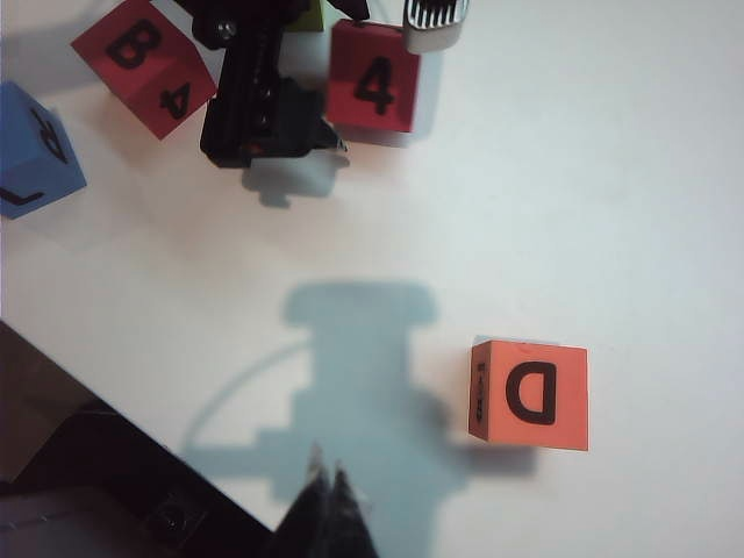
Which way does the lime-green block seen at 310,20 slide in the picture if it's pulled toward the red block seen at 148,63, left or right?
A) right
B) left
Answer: B) left
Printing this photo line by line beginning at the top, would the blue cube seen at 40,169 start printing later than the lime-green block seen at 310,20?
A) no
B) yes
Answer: B) yes
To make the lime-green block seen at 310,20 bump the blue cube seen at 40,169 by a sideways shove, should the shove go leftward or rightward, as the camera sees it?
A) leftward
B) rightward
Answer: A) leftward
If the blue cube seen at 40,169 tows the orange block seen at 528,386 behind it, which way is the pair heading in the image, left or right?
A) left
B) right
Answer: A) left
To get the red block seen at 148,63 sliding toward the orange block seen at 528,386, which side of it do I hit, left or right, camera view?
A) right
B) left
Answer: B) left
